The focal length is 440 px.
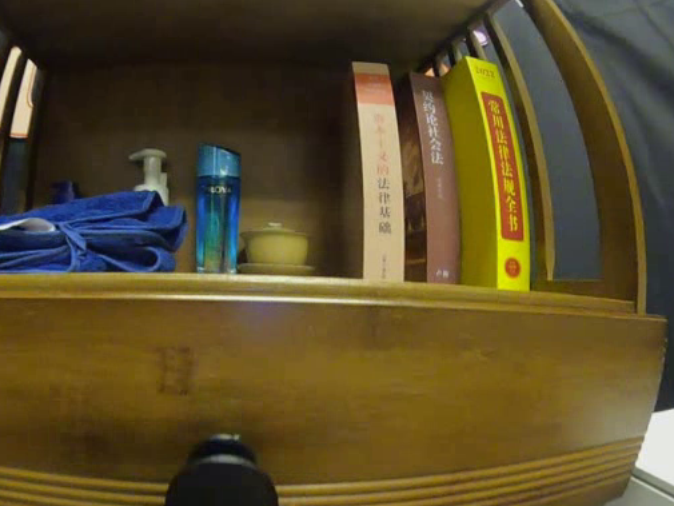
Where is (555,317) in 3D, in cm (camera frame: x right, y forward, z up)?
(13.0, 23.1, -3.3)

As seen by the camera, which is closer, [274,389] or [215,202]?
[274,389]

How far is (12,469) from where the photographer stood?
13.8 centimetres

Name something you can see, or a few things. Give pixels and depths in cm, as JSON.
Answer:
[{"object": "folded blue towel", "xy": [64, 235], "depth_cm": 27.5}, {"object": "white pump bottle", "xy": [150, 172], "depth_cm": 52.0}, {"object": "blue bottle", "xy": [216, 207], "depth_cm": 51.2}, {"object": "small lidded bowl", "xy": [276, 243], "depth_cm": 49.3}]

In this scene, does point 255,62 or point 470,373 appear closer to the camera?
point 470,373

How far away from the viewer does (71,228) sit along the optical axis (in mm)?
275

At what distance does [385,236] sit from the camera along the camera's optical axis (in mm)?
429

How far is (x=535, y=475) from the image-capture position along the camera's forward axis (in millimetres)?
212

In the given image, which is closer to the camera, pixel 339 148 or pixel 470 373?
pixel 470 373

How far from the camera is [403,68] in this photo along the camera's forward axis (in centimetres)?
64.5

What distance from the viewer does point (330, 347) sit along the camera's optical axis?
191mm

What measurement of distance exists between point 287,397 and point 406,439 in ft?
0.21

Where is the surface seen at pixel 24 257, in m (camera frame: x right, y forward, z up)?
(-0.232, 0.272, 0.008)

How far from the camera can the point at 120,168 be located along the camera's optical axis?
54.5 centimetres

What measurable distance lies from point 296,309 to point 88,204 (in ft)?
0.85

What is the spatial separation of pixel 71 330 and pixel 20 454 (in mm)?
77

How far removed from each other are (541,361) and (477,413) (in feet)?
0.17

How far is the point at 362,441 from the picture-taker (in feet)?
0.61
